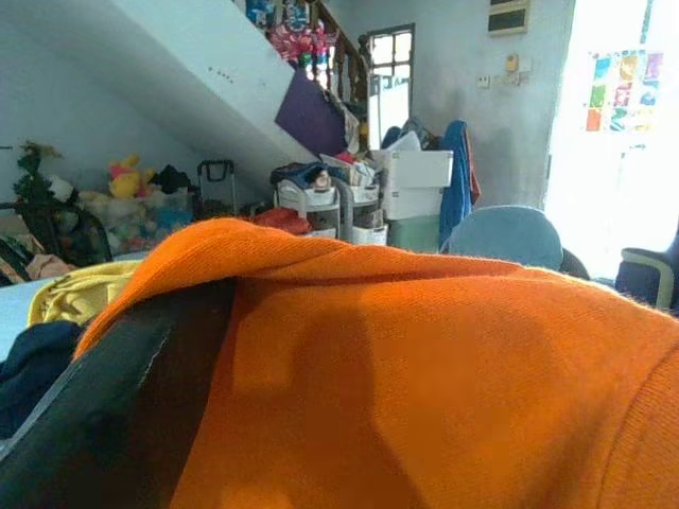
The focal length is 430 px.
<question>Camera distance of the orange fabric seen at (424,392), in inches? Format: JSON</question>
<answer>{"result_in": 3}</answer>
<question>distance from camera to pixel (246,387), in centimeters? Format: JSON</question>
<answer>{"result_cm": 10}</answer>
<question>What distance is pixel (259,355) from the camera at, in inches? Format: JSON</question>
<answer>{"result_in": 4}</answer>
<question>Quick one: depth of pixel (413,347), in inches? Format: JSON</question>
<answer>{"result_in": 3}</answer>
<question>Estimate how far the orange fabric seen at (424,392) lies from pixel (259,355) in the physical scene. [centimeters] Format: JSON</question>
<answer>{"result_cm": 4}</answer>
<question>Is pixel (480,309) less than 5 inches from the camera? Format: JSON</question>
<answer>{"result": true}</answer>
